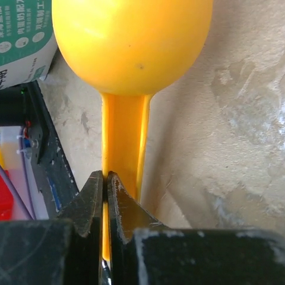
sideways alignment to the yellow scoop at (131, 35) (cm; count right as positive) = +1.0
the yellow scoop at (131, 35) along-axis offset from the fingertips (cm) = 0.6
